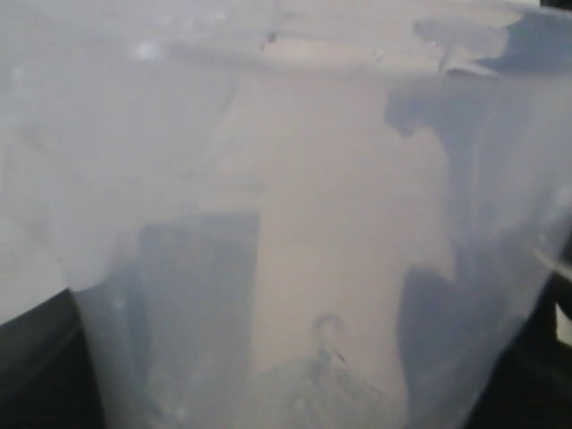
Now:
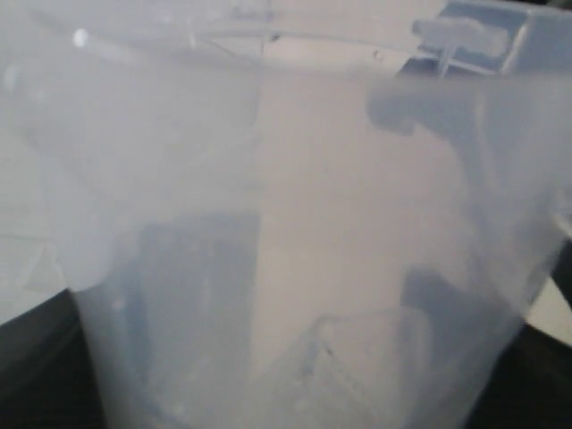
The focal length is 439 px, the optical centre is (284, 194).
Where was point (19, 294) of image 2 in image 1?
out of view
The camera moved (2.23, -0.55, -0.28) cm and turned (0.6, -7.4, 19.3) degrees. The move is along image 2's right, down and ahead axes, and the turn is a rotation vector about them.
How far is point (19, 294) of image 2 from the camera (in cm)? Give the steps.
Match in image 1: out of view, so can't triangulate
Depth by eye ≈ 36.3 cm
